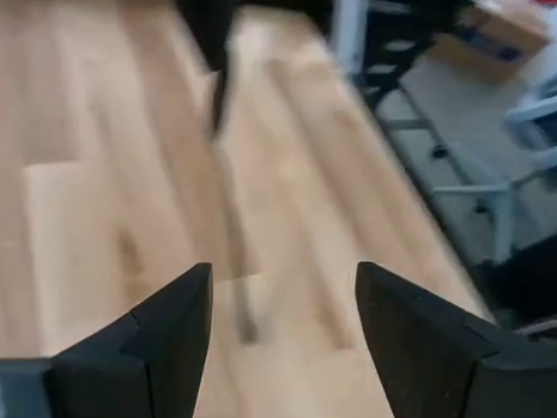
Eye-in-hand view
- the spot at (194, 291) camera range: 0.082 metres
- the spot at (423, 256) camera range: 0.339 metres
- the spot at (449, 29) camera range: 0.623 metres
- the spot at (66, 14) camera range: 0.325 metres
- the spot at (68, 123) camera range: 0.268 metres
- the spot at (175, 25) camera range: 0.378 metres
